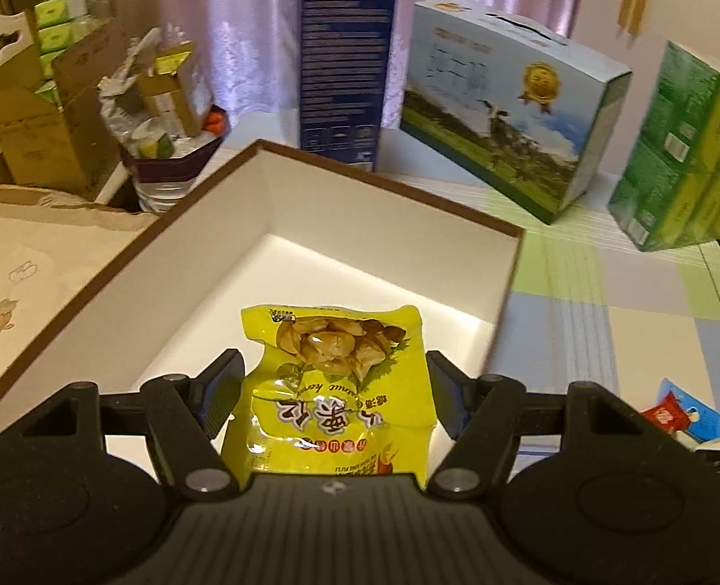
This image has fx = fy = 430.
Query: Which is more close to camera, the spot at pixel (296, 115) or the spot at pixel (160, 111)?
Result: the spot at pixel (296, 115)
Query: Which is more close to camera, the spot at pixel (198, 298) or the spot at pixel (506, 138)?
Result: the spot at pixel (198, 298)
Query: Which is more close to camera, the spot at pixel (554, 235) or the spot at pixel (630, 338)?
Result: the spot at pixel (630, 338)
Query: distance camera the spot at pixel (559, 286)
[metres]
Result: 0.435 metres
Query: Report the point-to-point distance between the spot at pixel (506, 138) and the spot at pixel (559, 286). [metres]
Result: 0.191 metres
